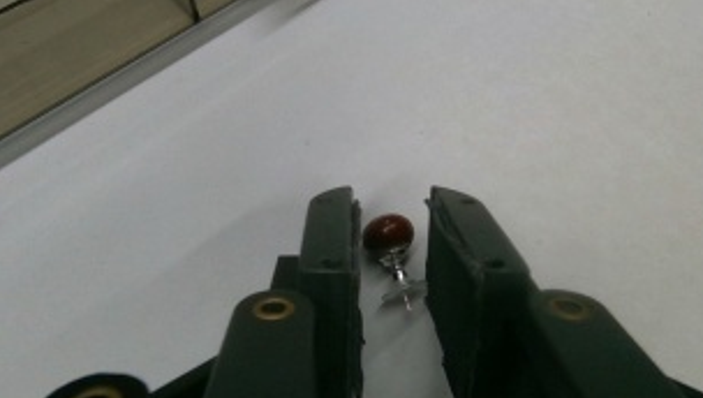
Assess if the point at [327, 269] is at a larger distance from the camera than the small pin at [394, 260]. No.
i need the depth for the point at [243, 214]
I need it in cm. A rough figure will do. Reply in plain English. The camera sees the point at [243, 214] at a depth of 12 cm.
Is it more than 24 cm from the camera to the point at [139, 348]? No.
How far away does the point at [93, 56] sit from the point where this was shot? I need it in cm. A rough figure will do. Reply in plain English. The range from the camera to the point at [93, 56] is 12 cm.
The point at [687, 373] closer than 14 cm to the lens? Yes.
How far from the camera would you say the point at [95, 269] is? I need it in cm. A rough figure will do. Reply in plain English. From where the picture was taken, the point at [95, 269] is about 11 cm away.
